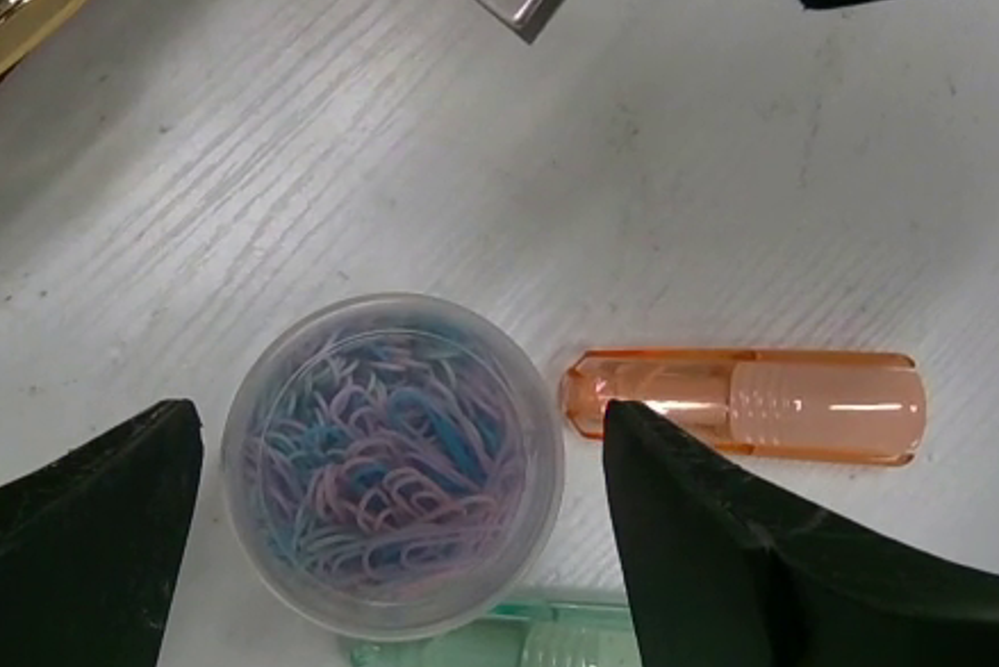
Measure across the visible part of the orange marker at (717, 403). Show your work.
Physical size ≈ 8.5 cm
Edges: (560, 397), (924, 411)
Size in the image = √((924 − 560)² + (411 − 397)²) = 364 px
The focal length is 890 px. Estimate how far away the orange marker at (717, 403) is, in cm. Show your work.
Depth = focal length × physical size / size in the image = 890 × 8.5 / 364 = 20.8 cm
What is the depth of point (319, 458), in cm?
15.7
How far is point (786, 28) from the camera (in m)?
0.220
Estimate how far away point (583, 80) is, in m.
0.213
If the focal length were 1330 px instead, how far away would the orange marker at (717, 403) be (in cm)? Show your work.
Depth = focal length × physical size / size in the image = 1330 × 8.5 / 364 = 31.1 cm
